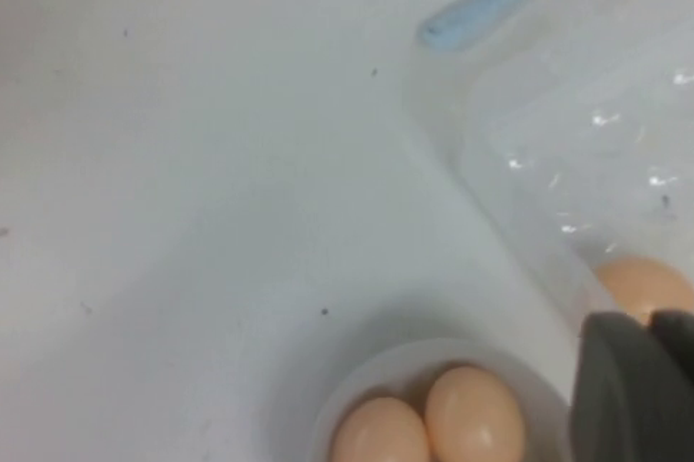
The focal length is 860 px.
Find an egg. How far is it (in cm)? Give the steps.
Pixel: (475, 421)
Endpoints: (429, 437), (522, 416)
Span in pixels = sqrt((522 - 429)**2 + (437 - 416)**2) = 95 px
True span ~ 4.2 cm
Distance from the camera = focal length * true span / span in pixels = 860 * 4.2 / 95 = 38.0 cm
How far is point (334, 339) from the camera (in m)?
0.45
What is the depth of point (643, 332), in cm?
10.7
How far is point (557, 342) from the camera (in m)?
0.44
